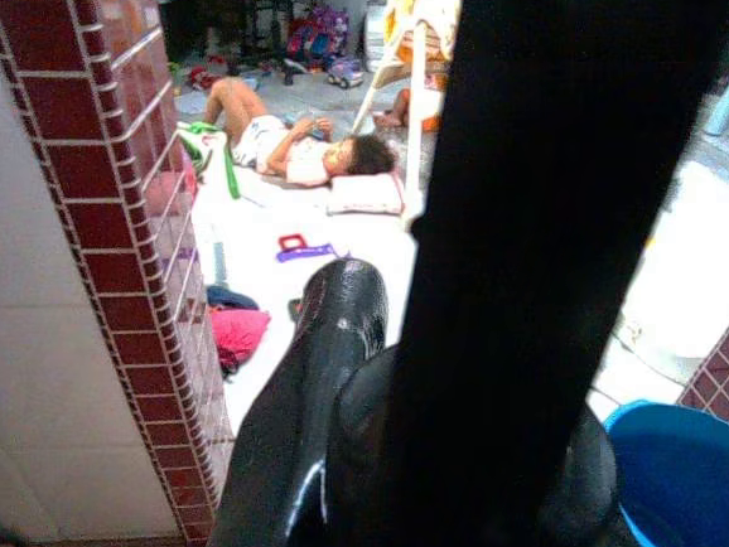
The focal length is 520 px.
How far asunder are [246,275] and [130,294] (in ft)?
2.744

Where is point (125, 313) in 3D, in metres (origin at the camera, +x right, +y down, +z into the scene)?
(-0.241, 0.040, 0.514)

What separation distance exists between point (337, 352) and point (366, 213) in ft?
5.030

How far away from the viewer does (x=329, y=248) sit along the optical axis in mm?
1441

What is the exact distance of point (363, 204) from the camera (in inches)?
62.45

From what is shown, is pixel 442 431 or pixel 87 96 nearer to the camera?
pixel 442 431

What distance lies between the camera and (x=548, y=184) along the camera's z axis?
53 millimetres

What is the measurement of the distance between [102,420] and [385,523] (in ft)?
2.127

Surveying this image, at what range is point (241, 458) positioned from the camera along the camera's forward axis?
76 millimetres

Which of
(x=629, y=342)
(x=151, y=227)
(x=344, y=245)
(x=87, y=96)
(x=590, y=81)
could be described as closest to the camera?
(x=590, y=81)

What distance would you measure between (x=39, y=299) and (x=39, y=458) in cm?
27.9

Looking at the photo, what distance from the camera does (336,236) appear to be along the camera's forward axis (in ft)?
4.917

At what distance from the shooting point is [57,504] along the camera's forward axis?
0.719m

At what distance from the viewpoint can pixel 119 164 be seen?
0.423 m

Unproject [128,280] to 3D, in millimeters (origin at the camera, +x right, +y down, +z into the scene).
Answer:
(-227, 7, 489)

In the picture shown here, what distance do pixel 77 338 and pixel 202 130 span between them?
2.108ft

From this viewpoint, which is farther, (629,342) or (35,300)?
(629,342)

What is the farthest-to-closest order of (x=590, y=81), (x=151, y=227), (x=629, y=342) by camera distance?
(x=629, y=342) > (x=151, y=227) > (x=590, y=81)

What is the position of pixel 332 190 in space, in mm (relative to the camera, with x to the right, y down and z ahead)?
(-106, -267, 1670)

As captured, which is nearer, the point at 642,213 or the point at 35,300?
the point at 642,213

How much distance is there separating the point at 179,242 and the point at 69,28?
0.257 metres

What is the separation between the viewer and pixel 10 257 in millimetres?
474

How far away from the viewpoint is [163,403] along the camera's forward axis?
599 millimetres
